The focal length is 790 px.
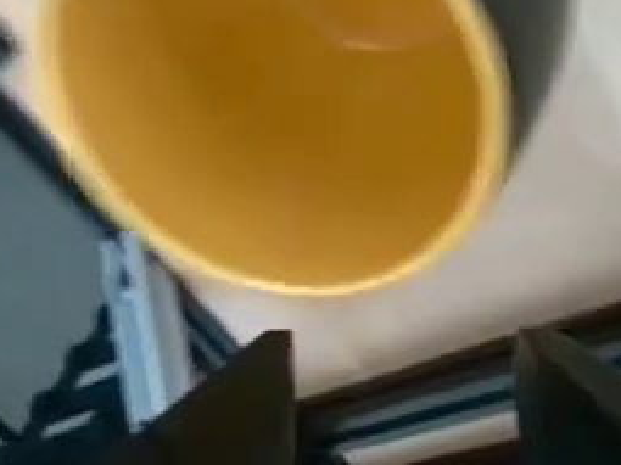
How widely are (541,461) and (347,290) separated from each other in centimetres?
7.4

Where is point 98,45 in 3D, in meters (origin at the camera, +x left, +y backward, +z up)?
(0.041, -0.153, 0.036)

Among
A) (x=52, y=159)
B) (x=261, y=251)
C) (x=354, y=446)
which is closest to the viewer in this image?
(x=261, y=251)

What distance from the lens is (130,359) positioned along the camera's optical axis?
12.77 inches

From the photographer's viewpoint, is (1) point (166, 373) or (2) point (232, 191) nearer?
(2) point (232, 191)

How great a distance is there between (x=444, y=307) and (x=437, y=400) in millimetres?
39

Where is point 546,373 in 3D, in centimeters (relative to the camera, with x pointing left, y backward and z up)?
(-2.8, -9.1, -1.6)

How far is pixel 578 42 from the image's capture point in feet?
0.741

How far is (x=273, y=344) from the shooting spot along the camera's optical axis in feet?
0.322

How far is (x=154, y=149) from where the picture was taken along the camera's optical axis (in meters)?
0.165

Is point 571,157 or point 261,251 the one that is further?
point 571,157

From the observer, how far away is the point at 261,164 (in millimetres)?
177

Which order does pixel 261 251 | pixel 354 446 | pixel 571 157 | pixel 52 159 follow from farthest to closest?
1. pixel 354 446
2. pixel 52 159
3. pixel 571 157
4. pixel 261 251

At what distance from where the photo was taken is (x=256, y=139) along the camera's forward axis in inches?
7.15

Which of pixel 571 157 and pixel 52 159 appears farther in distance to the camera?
pixel 52 159

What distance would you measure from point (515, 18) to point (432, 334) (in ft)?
0.654

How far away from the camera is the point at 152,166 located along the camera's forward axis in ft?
0.539

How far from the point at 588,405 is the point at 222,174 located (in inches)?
4.22

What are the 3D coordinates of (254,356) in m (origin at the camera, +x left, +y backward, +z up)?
(0.007, -0.094, -0.015)

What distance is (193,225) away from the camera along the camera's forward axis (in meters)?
0.167

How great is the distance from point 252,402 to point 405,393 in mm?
252

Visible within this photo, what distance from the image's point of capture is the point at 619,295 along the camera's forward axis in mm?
279

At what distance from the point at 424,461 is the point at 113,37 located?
0.858 feet
